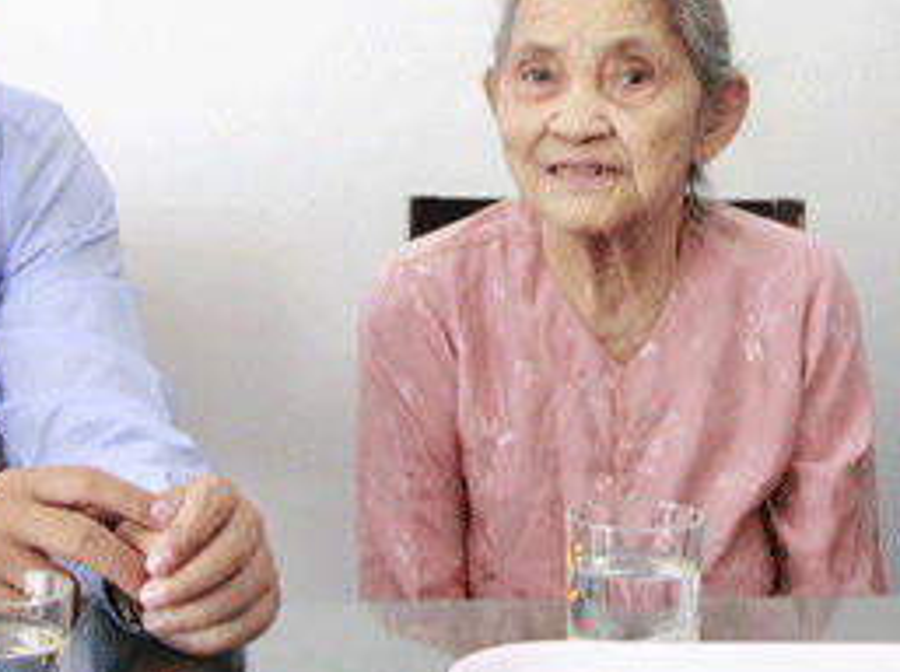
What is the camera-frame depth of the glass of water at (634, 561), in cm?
111.9
